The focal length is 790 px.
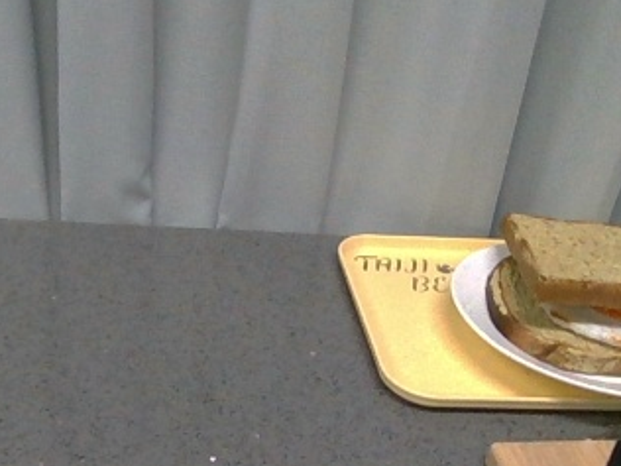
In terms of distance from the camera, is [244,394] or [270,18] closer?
[244,394]

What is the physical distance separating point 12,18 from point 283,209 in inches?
11.08

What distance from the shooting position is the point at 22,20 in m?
0.628

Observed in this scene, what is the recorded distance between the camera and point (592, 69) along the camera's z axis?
0.720 meters

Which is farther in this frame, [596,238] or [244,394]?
[596,238]

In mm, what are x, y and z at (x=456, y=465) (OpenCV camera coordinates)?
(90, 143, 487)

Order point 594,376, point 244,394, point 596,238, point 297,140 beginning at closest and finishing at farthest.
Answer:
1. point 244,394
2. point 594,376
3. point 596,238
4. point 297,140

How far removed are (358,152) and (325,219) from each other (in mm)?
69

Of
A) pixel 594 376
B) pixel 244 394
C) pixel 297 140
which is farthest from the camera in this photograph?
pixel 297 140

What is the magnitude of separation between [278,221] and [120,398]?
278 mm

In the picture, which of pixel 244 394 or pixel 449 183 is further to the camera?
pixel 449 183

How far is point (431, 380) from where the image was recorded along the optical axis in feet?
1.843

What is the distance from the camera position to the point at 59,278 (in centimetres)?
62.5

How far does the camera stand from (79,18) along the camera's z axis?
62.5 centimetres

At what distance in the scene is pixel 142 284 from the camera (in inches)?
25.03

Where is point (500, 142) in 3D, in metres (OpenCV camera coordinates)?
(0.164, -0.077, 0.731)

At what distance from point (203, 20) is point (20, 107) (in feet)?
0.562

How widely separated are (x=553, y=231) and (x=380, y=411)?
0.708 feet

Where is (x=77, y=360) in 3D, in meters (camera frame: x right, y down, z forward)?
(-0.162, 0.088, 0.527)

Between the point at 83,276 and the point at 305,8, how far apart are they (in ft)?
0.913

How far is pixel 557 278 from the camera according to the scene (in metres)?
0.566

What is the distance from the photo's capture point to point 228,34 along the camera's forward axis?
656 millimetres

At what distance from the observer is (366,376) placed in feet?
1.835
